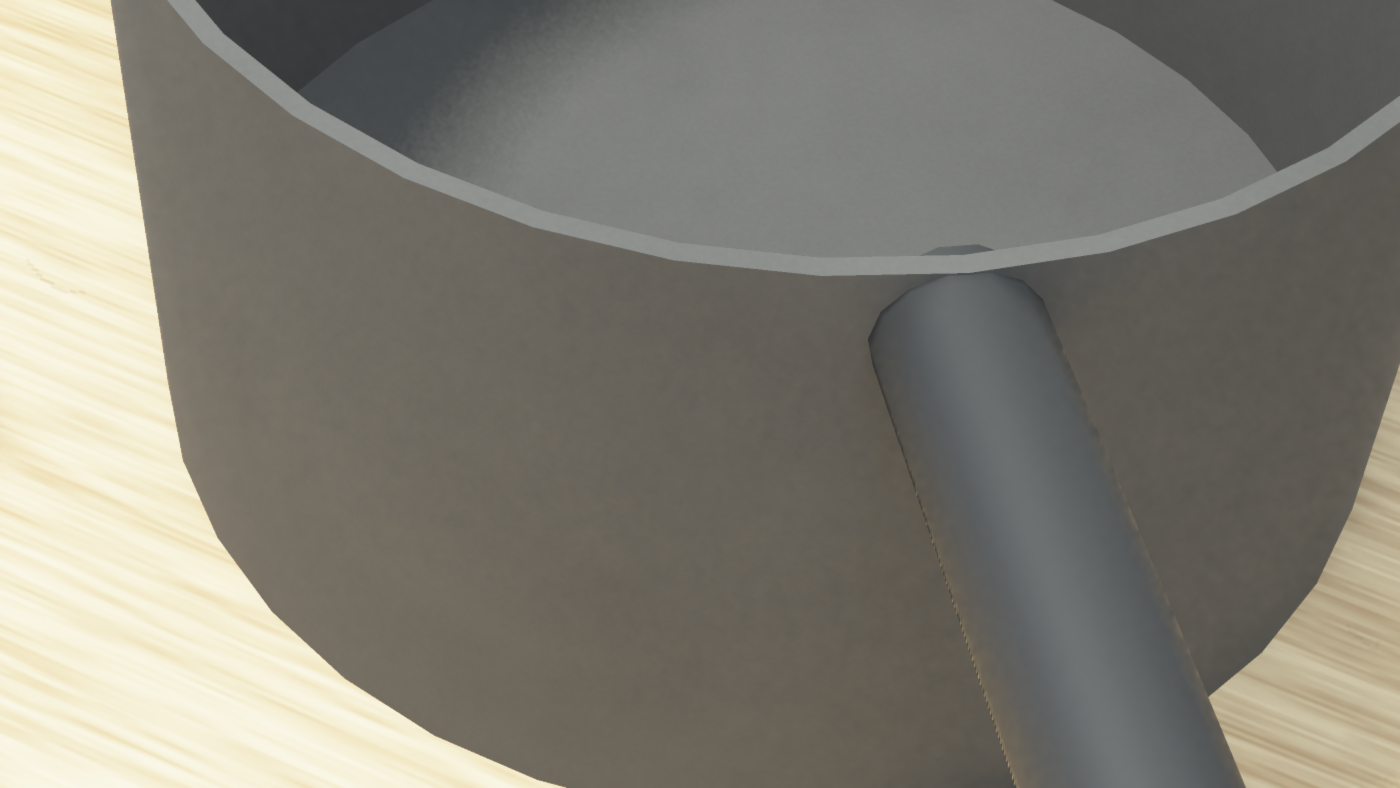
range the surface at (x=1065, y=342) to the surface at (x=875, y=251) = 146 mm
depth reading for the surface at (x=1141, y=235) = 403 mm
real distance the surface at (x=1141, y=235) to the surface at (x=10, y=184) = 233 mm
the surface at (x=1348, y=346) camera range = 455 mm
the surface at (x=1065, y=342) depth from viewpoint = 412 mm
